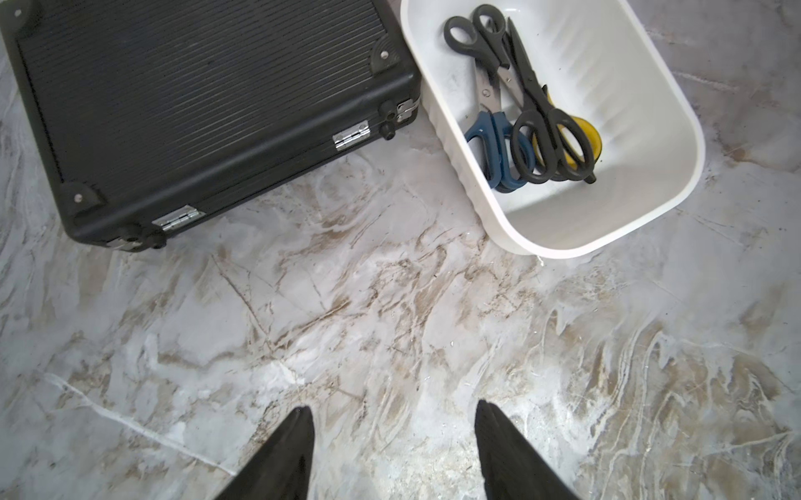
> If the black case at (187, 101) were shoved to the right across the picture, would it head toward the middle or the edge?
the middle
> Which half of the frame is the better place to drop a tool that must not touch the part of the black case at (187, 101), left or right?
right
